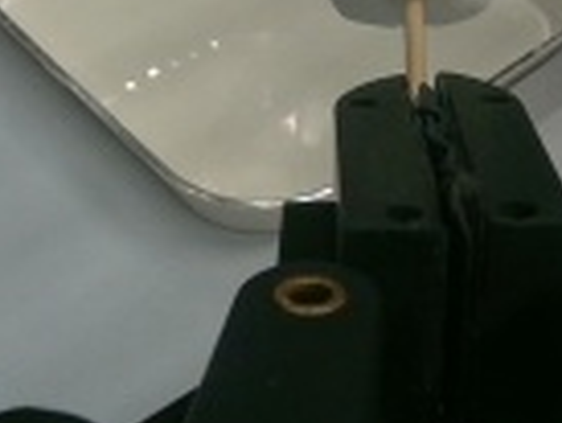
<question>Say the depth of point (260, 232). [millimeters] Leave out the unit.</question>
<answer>220</answer>
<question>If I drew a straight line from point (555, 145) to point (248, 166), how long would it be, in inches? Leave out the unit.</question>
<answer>3.4</answer>
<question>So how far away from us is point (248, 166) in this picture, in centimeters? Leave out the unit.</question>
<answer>23.3</answer>
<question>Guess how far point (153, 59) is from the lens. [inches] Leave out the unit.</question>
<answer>10.2</answer>
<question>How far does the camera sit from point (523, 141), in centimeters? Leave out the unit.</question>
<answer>9.0</answer>
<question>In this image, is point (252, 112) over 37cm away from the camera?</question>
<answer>No</answer>
